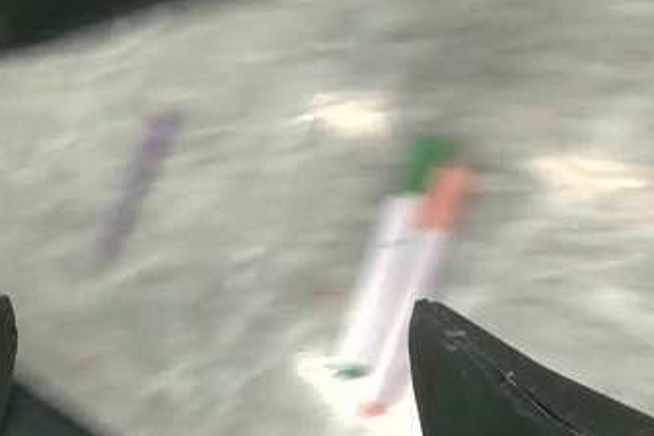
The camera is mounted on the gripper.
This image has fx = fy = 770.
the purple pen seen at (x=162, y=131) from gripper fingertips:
0.330 m
